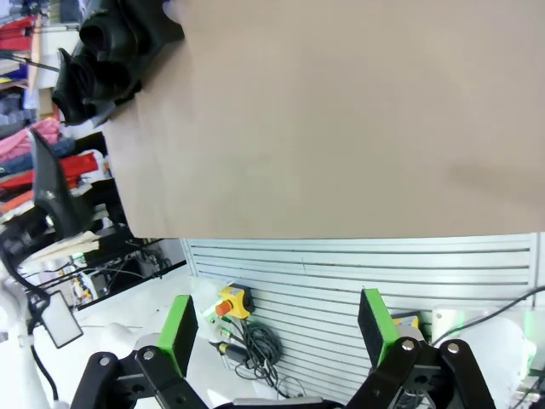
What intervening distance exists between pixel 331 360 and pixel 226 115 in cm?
63.7

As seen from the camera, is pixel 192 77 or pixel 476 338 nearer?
pixel 476 338

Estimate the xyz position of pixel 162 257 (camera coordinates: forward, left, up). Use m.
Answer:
(3.207, 1.191, -0.521)

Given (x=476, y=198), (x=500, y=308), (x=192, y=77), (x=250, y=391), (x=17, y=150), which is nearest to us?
(x=476, y=198)

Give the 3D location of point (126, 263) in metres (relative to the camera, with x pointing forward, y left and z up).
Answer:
(3.551, 1.818, -0.674)

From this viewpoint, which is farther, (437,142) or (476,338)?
(476,338)

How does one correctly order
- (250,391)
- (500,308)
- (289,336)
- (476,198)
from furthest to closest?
(250,391)
(289,336)
(500,308)
(476,198)

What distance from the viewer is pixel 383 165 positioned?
1.200ft

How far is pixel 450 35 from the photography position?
260 millimetres

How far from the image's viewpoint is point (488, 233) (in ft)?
0.974

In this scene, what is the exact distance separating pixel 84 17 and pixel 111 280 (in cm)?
354.7

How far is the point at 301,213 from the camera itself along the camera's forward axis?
1.556 feet

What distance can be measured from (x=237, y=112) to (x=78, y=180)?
6.032 feet

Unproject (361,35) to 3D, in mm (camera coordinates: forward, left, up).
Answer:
(327, -111, 214)

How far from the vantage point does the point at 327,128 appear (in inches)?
15.80

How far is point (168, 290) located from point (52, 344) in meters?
0.528

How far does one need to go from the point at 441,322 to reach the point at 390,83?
428mm

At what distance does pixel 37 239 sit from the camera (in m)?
0.545

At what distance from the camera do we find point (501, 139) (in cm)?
26.0

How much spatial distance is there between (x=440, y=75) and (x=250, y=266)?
66.3 centimetres

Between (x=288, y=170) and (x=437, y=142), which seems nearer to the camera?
(x=437, y=142)

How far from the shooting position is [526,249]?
364 mm

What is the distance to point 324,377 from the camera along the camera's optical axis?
76.7 cm
